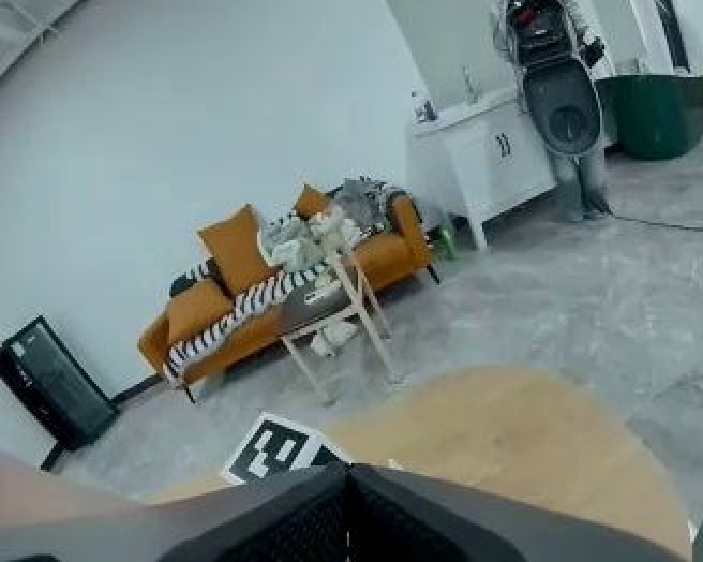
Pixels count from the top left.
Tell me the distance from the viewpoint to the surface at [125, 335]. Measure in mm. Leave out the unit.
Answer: 2201
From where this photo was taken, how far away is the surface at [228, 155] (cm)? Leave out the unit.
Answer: 195.6
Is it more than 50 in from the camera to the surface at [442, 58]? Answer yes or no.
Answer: Yes.
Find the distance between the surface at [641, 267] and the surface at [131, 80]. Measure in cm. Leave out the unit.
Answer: 297.8
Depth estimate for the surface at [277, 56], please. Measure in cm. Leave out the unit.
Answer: 181.2
